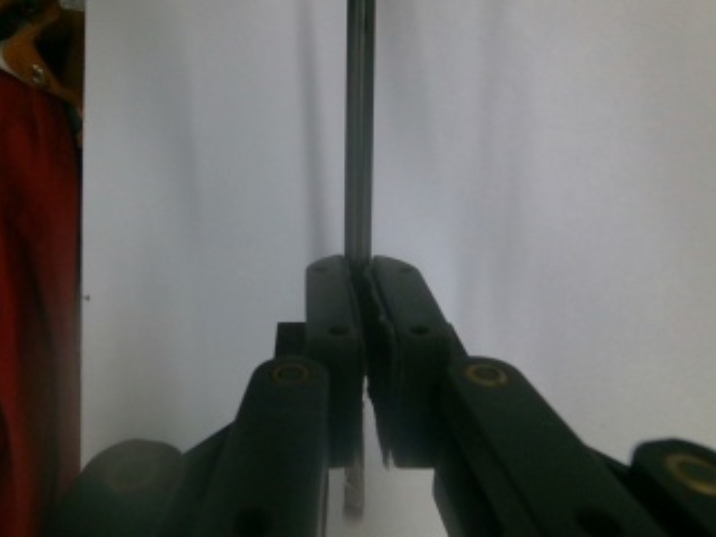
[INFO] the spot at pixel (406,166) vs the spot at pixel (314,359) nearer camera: The spot at pixel (314,359)
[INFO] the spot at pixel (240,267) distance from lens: 17.4 centimeters
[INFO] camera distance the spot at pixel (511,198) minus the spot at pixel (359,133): 8.2 centimeters
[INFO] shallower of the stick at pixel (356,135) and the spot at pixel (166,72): The stick at pixel (356,135)
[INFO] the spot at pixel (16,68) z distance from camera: 25.7 centimeters
